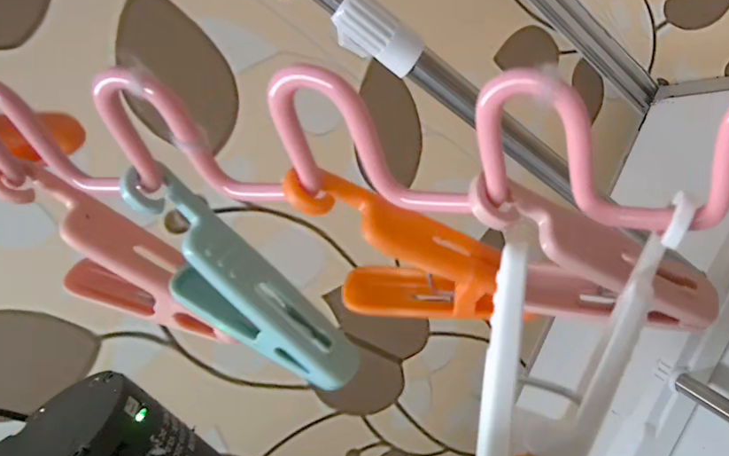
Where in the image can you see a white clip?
(500,343)

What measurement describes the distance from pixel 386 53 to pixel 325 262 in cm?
38.2

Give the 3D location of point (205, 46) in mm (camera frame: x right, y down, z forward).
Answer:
(-143, -166, 677)

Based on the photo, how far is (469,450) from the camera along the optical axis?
80.7cm

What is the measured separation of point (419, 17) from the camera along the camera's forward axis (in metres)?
0.728

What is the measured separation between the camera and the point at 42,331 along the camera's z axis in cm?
66.8

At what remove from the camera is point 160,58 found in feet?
2.193

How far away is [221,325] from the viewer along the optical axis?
0.613 ft

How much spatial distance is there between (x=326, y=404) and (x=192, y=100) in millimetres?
342

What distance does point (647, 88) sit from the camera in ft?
2.535

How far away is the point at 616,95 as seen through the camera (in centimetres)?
79.6

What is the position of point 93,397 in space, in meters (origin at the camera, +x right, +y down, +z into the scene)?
(-0.095, 0.060, 0.263)

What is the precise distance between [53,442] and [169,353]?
45.7 cm

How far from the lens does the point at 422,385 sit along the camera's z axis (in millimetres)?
781
